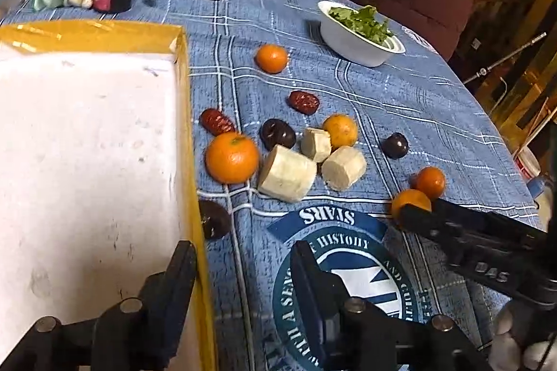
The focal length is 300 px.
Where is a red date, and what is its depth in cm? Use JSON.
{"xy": [305, 102], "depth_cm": 27.9}
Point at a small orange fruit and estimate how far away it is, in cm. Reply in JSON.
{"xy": [270, 57], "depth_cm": 30.5}
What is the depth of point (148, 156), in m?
0.206
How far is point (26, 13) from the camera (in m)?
0.284
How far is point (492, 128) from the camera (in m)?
0.439
